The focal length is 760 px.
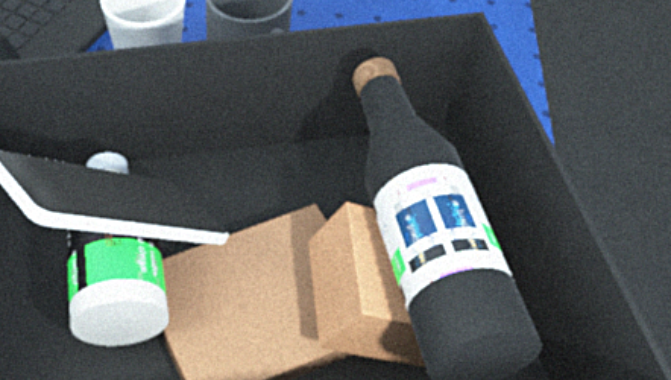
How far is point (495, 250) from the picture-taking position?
0.439m

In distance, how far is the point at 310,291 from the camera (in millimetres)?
537

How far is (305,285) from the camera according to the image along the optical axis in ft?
1.772

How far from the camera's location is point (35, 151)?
581mm

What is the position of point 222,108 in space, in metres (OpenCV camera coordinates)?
(-0.089, -0.064, 0.597)

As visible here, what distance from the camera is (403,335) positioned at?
47.8cm

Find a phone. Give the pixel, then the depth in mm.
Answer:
(102, 199), 433 mm

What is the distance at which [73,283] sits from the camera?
1.531ft

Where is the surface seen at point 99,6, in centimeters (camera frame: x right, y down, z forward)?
(-22.6, -17.7, 71.9)

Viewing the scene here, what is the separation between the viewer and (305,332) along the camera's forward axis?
20.34 inches

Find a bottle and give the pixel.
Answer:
(114,280)

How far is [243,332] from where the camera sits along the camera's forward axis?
20.10 inches

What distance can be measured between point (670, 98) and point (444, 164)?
1882mm
